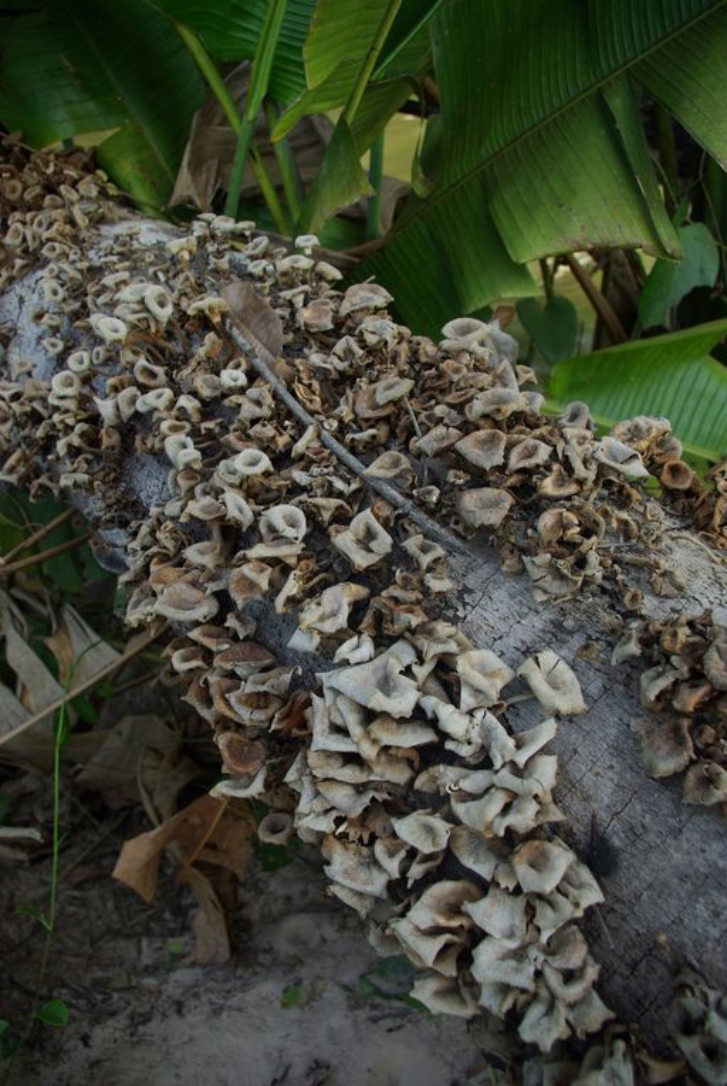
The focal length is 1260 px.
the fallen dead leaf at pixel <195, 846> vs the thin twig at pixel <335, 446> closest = thin twig
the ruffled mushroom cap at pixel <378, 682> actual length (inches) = 1.9
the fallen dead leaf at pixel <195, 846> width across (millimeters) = 104
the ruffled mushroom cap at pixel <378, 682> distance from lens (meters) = 0.666
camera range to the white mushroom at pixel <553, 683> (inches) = 26.2
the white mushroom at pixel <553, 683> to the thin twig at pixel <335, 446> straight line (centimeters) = 19.8
